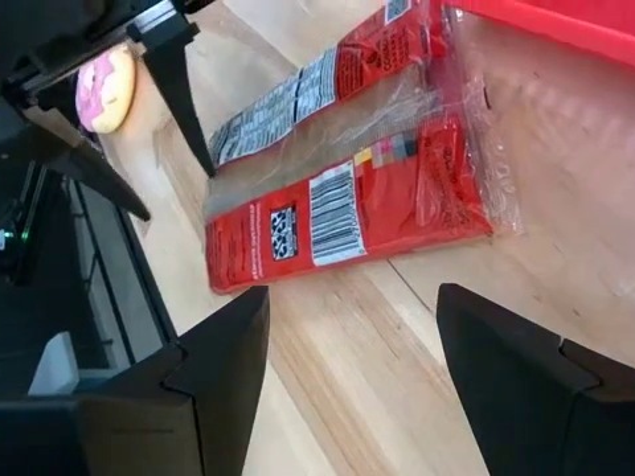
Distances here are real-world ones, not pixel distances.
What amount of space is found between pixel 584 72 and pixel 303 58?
0.133 m

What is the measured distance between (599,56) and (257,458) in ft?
0.769

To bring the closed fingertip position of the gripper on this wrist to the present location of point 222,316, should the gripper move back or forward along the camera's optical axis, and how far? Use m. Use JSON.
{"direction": "back", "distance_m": 0.023}

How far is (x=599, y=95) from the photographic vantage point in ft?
0.420

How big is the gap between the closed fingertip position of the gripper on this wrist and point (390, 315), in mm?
72

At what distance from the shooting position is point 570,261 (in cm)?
13.2

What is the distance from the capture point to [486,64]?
0.153m

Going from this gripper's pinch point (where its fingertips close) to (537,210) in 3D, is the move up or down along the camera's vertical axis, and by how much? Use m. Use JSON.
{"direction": "up", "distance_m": 0.027}

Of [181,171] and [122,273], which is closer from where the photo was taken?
[181,171]

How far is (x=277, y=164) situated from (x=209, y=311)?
0.349ft

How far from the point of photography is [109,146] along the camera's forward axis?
0.421m

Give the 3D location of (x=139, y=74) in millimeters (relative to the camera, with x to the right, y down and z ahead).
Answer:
(-157, -144, 380)

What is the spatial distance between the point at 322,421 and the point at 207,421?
15.1 centimetres

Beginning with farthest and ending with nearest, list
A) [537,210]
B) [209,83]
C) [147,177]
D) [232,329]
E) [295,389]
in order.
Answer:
[147,177] → [209,83] → [295,389] → [537,210] → [232,329]

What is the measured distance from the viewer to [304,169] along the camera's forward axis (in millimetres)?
202

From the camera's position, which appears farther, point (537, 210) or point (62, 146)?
point (62, 146)

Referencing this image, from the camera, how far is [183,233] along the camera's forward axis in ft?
0.985

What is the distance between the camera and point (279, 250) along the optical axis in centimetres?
20.5

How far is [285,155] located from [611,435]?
18.2cm

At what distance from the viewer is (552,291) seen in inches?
5.30

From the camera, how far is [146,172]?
35.3 cm

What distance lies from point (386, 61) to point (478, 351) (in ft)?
0.417

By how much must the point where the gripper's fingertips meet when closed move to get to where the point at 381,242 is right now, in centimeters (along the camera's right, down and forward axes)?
(1.3, -1.7, 5.7)

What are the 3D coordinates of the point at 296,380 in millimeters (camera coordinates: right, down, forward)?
(-10, 71, 214)

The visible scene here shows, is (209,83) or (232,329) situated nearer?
(232,329)

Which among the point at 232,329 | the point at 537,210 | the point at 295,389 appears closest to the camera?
the point at 232,329

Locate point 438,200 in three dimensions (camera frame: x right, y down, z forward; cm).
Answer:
(4.3, -1.4, 15.4)
